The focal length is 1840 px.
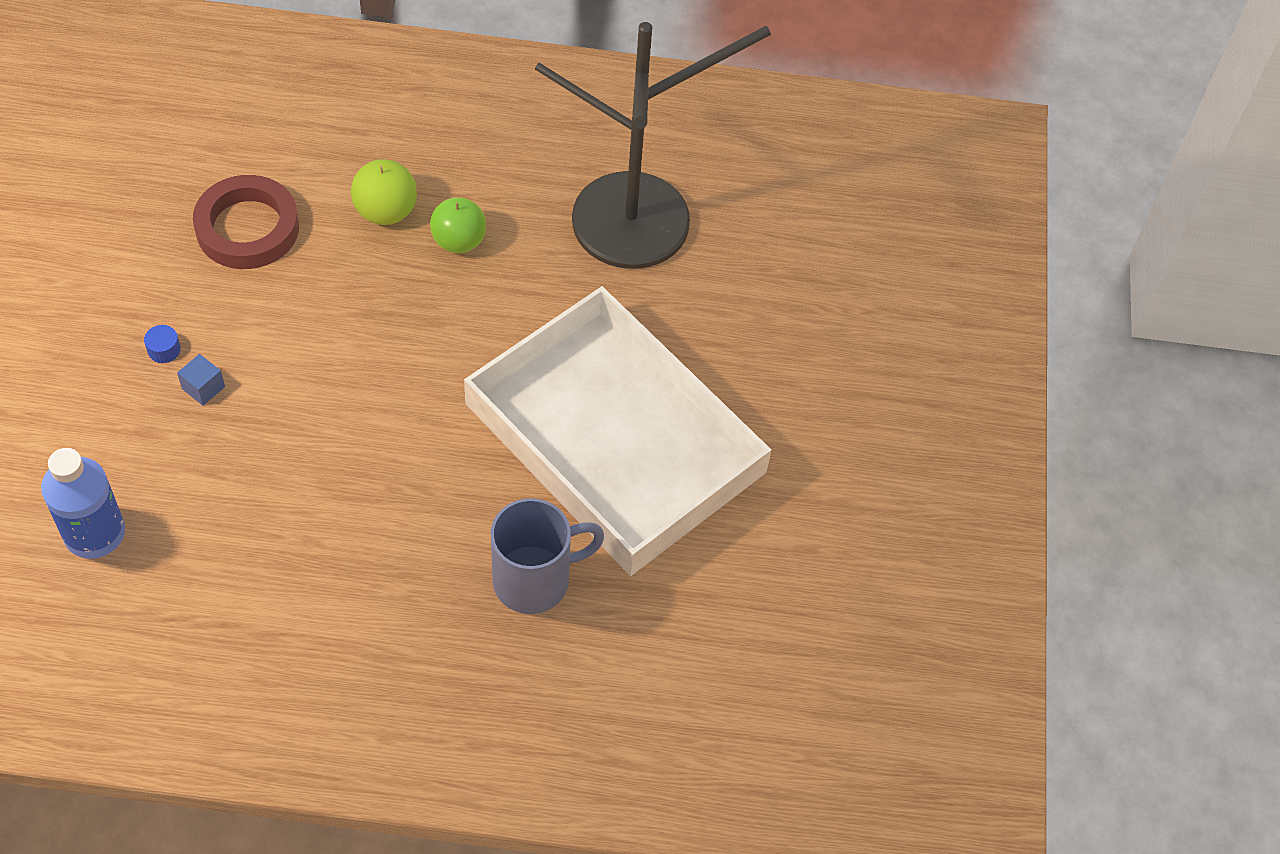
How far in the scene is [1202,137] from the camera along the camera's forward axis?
277.7 centimetres

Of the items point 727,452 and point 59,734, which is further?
point 727,452

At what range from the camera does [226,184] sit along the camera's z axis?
6.684 feet

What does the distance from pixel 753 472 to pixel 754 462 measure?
22 mm

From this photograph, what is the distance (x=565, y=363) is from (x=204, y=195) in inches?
17.63

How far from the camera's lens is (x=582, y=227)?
204.4 centimetres

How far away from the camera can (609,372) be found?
6.425ft

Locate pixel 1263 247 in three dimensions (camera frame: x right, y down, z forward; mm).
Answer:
(959, -276, 2824)

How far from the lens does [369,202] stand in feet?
6.564

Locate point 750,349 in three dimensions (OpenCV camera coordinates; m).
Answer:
(0.120, -0.084, 1.987)

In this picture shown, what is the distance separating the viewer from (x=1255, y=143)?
2.632 meters

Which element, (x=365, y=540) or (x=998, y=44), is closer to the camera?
(x=365, y=540)

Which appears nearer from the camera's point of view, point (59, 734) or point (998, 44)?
point (59, 734)

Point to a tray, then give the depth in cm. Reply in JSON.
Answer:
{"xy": [616, 428], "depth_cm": 192.2}

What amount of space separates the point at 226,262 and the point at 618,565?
1.828ft

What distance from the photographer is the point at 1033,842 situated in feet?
5.619

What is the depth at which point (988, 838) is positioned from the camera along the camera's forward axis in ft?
5.618

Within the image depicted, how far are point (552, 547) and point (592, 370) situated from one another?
0.224 metres
